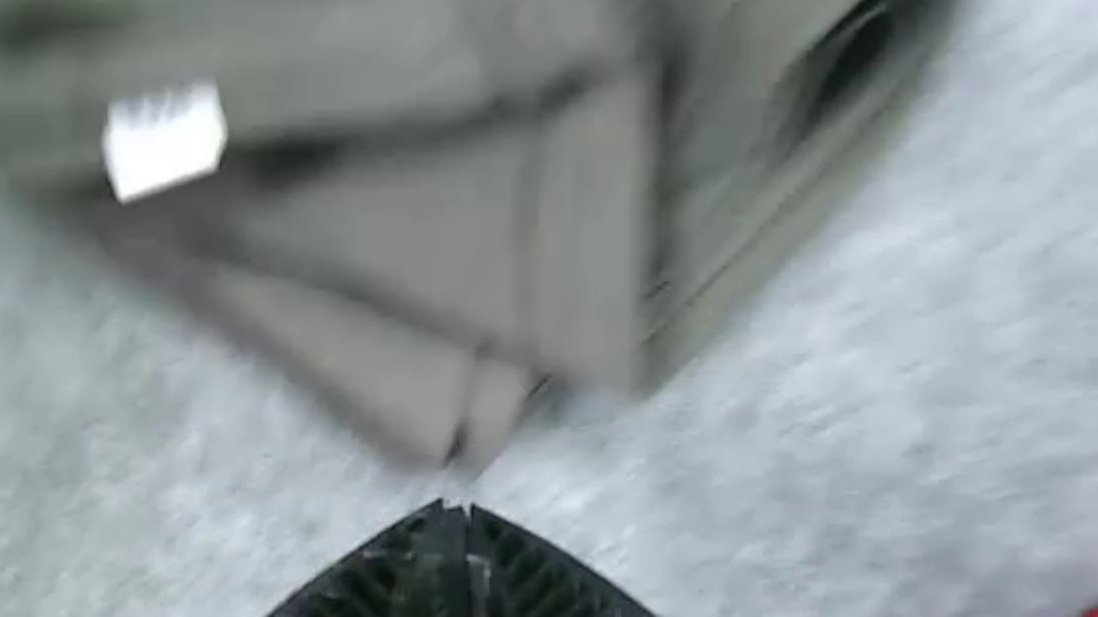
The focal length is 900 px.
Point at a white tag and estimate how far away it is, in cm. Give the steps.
Pixel: (164, 138)
Edge pixels: (105, 155), (225, 128)
Span in the image = √((225 − 105)² + (155 − 128)²) = 123 px
True span ≈ 2.2 cm
Distance = focal length × true span / span in the image = 900 × 2.2 / 123 = 16.1 cm
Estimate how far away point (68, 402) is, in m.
0.192
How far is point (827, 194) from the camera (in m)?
0.186
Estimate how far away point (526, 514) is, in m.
0.207
